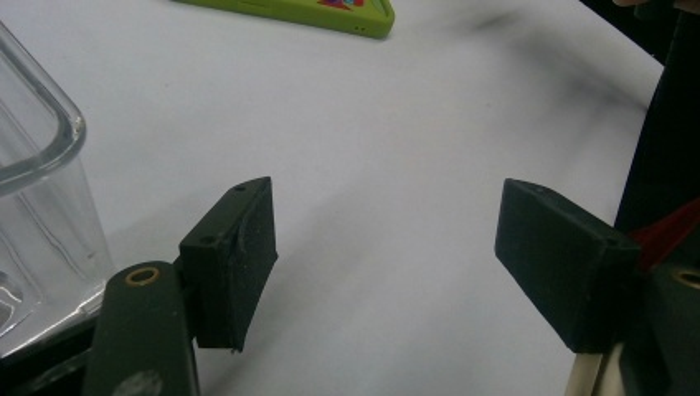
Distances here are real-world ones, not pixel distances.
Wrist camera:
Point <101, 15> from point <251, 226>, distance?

Approximately 16.0 centimeters.

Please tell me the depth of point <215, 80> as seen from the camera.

Approximately 17.3 centimeters.

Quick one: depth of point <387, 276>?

Approximately 15.1 centimeters.

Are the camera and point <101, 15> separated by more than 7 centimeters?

Yes.

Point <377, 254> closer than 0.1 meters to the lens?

No.

